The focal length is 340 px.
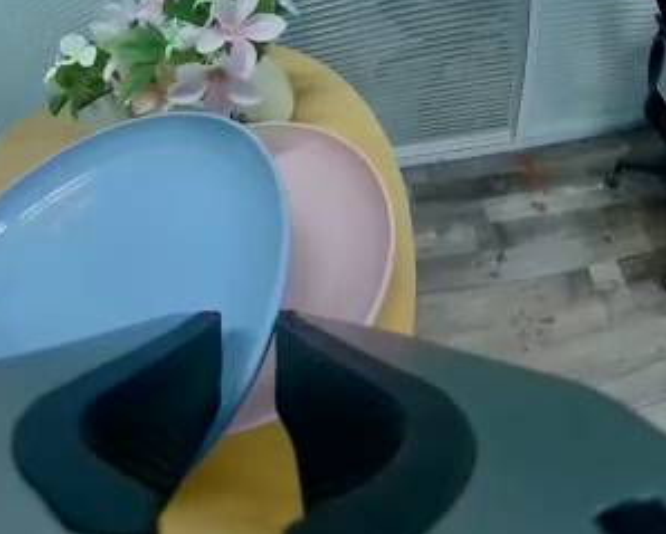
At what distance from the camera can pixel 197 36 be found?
19.0cm

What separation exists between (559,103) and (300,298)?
123.1cm

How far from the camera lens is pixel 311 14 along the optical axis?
71.9 cm

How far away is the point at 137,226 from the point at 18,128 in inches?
29.60

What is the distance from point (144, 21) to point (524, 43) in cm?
104.1

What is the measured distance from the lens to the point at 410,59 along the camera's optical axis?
856 millimetres

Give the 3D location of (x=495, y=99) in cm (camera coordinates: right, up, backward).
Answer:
(54.9, 49.6, -99.1)

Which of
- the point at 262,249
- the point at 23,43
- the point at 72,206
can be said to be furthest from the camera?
the point at 23,43

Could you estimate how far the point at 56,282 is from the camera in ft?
0.542

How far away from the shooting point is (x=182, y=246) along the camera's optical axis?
0.156 metres

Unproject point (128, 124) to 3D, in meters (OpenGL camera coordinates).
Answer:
(-0.135, 0.089, -0.182)

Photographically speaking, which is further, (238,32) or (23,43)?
(23,43)

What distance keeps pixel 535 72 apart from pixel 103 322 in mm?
1212

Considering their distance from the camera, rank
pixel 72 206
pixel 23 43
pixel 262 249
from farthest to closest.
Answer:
pixel 23 43 → pixel 72 206 → pixel 262 249

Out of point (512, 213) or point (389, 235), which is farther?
point (512, 213)

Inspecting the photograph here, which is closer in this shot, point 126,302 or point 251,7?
point 126,302

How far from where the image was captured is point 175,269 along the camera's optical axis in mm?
154

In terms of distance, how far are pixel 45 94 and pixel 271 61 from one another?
1.235 meters

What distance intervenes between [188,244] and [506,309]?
960 millimetres

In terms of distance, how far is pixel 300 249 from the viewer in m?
0.241

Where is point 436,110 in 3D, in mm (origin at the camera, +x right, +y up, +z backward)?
(357, 480, -1024)

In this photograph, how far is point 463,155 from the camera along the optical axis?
1.171 metres

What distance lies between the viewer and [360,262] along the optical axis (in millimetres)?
211
